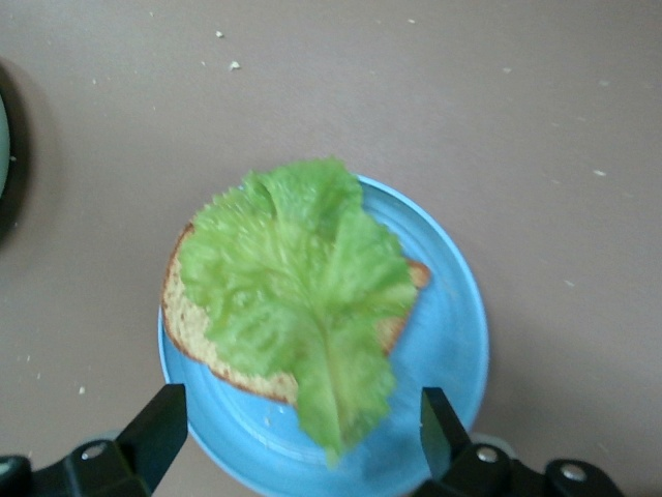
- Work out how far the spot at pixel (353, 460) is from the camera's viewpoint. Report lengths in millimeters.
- 238 millimeters
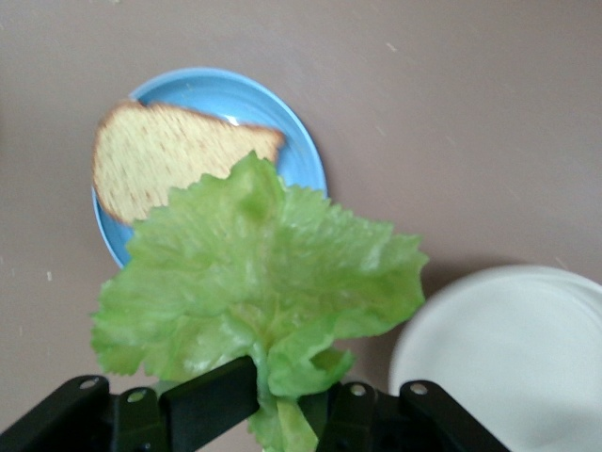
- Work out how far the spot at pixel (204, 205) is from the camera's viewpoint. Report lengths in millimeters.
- 143 millimeters
